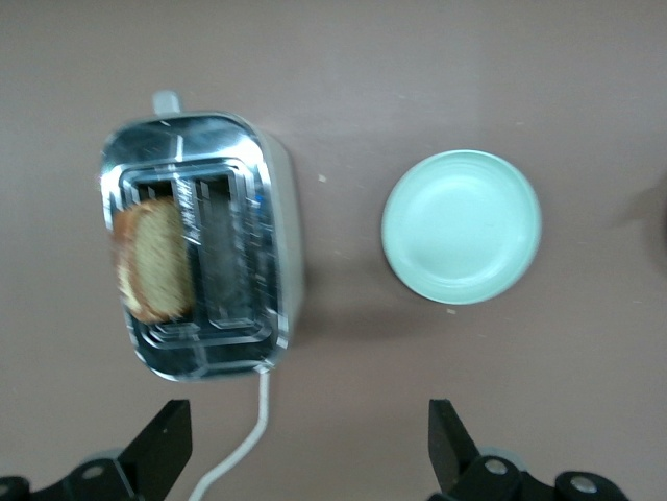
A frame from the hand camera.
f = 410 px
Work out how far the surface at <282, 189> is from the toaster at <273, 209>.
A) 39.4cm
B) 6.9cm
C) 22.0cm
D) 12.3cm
B)

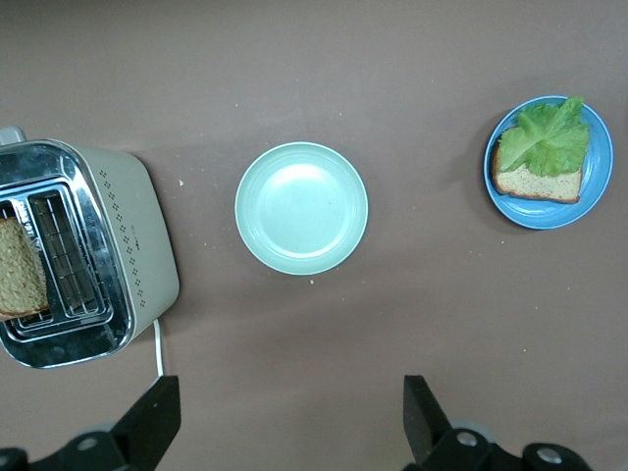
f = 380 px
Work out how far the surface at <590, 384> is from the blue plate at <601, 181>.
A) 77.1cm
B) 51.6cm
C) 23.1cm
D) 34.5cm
D)

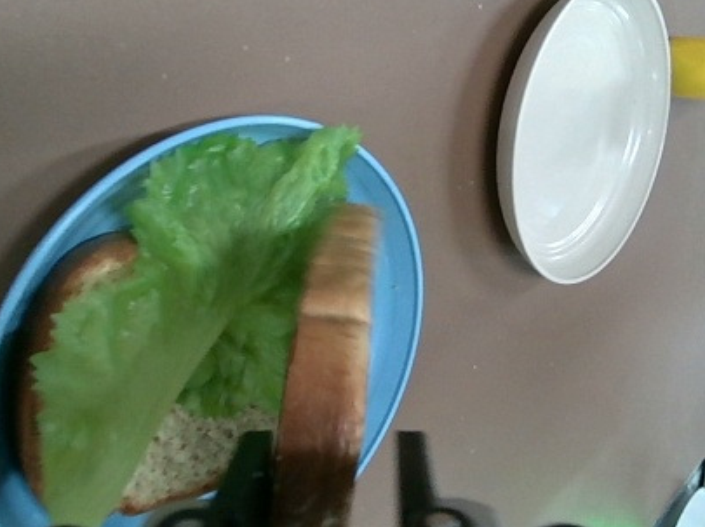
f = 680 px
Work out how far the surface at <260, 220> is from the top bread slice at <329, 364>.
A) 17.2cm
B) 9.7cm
B)

